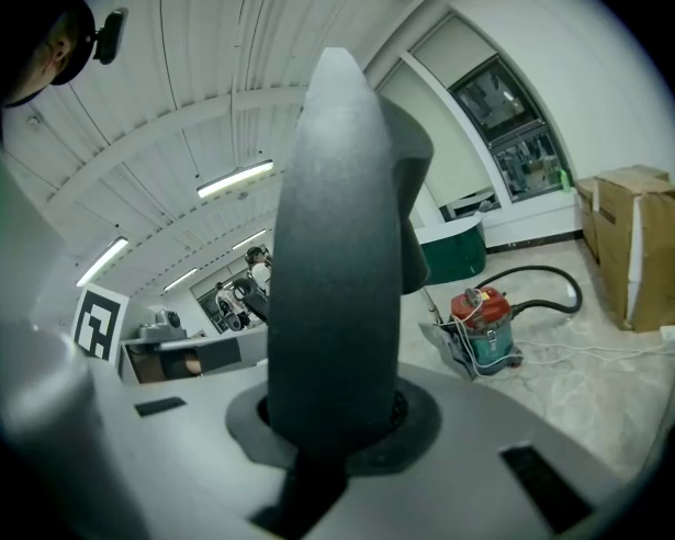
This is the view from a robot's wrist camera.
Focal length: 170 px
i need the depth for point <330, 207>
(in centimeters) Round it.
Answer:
4 cm from the camera.
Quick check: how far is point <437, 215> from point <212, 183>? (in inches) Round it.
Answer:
approx 116 in
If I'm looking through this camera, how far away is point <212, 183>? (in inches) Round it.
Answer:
It's 67 in away.
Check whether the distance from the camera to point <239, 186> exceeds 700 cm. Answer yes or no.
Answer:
No.
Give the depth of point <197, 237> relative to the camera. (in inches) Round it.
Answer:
Point <197, 237> sits about 124 in away.
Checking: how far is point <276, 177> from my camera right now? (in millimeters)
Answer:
2996 mm from the camera.
